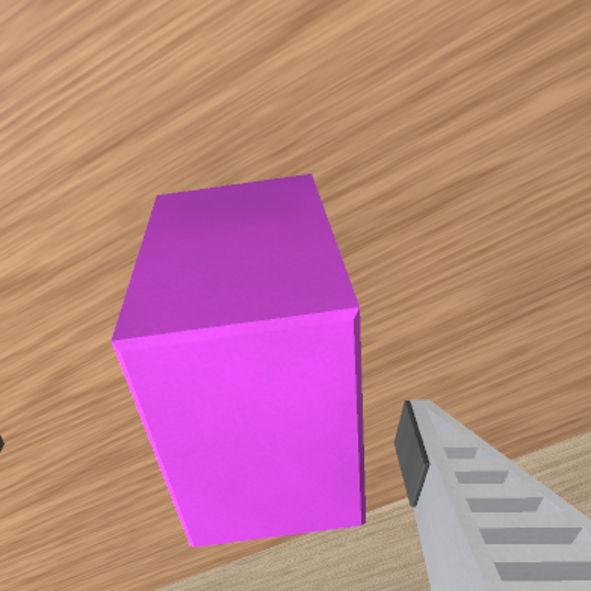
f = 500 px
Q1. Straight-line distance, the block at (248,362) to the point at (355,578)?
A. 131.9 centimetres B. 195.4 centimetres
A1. B

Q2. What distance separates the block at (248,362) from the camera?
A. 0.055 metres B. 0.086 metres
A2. B

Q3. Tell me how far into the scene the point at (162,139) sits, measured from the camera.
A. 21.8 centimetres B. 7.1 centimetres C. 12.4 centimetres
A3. C

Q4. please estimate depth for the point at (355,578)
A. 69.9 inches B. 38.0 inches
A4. A

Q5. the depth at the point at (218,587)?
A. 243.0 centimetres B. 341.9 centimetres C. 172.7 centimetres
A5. C

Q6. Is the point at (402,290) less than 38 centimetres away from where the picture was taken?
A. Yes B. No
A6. A

